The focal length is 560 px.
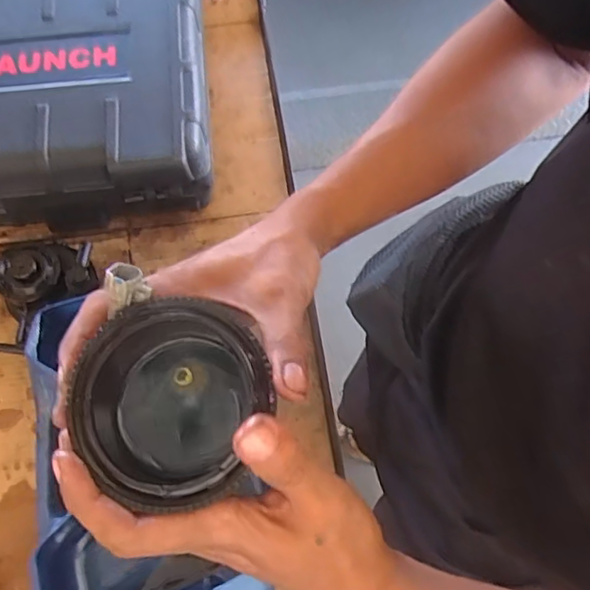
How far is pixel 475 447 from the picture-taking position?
37.4 cm

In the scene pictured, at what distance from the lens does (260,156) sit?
68.7 cm

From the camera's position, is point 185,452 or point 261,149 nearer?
point 185,452

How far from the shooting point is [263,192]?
67.7 centimetres

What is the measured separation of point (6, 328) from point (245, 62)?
45.0cm

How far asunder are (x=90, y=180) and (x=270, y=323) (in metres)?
0.35

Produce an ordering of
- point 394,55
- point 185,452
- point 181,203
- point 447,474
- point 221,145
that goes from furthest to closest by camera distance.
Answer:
1. point 394,55
2. point 221,145
3. point 181,203
4. point 447,474
5. point 185,452

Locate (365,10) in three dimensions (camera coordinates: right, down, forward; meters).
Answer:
(0.217, -0.878, 1.714)

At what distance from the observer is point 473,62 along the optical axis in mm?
385

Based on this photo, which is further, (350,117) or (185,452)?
(350,117)

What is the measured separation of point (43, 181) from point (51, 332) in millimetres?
159

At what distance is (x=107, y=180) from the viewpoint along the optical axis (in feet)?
1.84

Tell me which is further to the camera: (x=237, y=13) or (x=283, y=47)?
(x=283, y=47)

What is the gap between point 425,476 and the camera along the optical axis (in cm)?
46.3

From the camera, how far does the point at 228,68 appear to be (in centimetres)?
74.6

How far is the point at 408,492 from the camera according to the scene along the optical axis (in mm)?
499

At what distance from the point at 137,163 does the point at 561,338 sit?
1.316ft

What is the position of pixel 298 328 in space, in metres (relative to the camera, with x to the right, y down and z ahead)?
(0.001, 0.017, 0.298)

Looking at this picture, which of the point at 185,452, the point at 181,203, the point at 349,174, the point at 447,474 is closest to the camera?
the point at 185,452

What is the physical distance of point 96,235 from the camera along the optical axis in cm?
64.3

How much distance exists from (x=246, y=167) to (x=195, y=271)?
387 millimetres

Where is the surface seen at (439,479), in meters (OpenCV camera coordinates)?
(0.109, 0.140, 0.446)

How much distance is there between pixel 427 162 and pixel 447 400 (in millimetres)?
164
